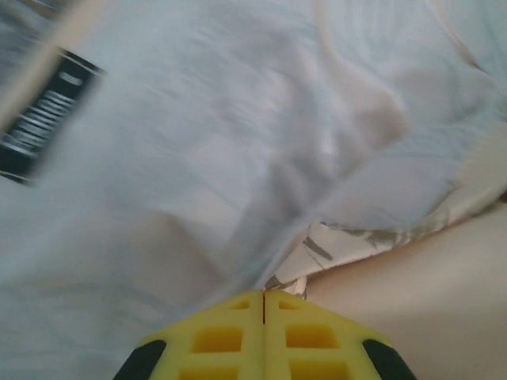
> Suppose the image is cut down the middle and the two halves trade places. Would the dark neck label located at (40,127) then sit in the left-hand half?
no
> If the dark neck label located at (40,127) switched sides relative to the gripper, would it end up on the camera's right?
yes
